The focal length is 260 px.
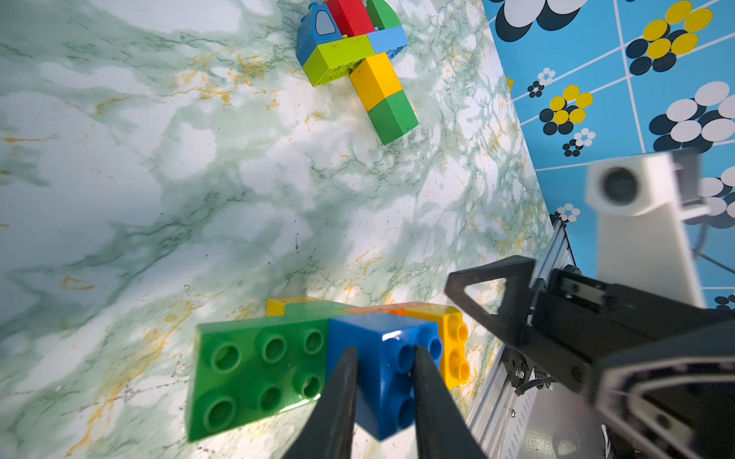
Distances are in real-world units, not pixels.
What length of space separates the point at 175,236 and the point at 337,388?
0.498 ft

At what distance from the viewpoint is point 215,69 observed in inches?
7.45

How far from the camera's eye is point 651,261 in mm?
143

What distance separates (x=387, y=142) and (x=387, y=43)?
9.3 centimetres

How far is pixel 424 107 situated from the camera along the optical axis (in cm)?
34.6

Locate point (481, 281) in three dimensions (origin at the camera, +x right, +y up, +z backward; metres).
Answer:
(0.072, -0.043, -0.183)

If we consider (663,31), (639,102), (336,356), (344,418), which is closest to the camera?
(344,418)

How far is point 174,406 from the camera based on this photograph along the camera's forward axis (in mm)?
151

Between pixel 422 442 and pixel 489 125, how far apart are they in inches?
18.85

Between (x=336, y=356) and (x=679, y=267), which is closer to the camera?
(x=336, y=356)

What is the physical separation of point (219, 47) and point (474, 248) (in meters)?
0.358

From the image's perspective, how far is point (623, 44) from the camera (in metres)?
0.455

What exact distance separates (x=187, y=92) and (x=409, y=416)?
221 mm

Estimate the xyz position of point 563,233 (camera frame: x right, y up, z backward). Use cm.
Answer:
(44.7, -4.0, -62.5)

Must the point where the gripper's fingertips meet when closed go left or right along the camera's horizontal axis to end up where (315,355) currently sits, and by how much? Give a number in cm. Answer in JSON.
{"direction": "left", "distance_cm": 2.6}

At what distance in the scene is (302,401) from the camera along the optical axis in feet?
0.327

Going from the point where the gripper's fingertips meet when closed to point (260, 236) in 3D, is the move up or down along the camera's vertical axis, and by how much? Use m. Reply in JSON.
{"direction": "up", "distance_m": 0.036}

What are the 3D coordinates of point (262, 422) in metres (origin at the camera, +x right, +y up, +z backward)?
(-0.081, -0.134, -0.178)

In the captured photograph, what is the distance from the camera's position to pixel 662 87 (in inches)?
17.54

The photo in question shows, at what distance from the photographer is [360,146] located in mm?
267

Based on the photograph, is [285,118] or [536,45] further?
[536,45]

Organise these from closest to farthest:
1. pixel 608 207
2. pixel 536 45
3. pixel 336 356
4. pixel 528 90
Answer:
pixel 336 356
pixel 608 207
pixel 536 45
pixel 528 90

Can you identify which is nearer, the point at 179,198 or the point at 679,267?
the point at 679,267

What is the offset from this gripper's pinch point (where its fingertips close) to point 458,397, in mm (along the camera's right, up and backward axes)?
(95, -155, -216)

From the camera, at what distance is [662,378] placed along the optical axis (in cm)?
8.6

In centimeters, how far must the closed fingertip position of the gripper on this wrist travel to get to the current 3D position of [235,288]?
13.0

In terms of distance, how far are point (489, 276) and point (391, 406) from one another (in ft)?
0.418
